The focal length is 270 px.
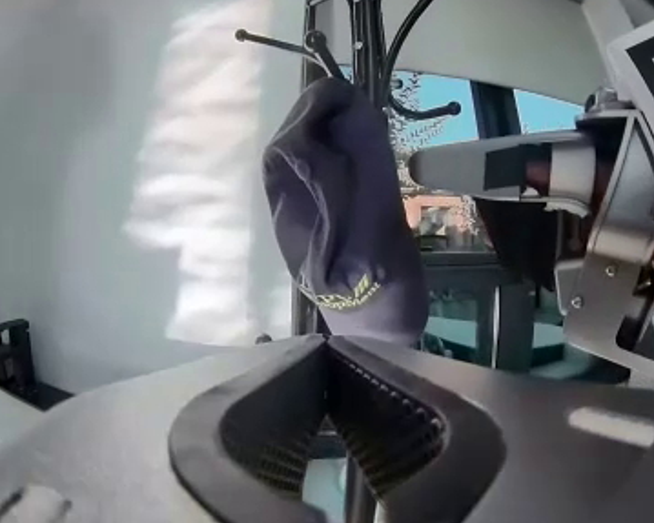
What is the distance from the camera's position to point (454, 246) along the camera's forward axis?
2.872 ft

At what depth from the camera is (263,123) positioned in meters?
0.529

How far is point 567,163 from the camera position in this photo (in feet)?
0.316

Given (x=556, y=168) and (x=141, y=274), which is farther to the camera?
(x=141, y=274)

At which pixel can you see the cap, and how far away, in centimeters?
(334,201), 19.2 centimeters

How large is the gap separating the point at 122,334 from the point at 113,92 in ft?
1.913

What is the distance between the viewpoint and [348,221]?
20.8cm

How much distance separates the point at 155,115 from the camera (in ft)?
1.653

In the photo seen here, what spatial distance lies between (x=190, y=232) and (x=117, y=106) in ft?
1.247

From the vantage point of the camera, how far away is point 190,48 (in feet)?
1.636

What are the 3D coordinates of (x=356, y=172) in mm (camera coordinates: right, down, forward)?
(24, -71, 211)

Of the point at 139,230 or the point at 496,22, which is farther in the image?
the point at 496,22

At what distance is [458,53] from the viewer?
0.727m

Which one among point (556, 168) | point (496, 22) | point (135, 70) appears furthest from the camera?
point (496, 22)

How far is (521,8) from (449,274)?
1.219 m

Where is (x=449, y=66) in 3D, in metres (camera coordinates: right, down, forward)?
(0.419, -0.631, 0.727)

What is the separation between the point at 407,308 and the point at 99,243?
0.638 m

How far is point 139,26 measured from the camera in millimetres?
478
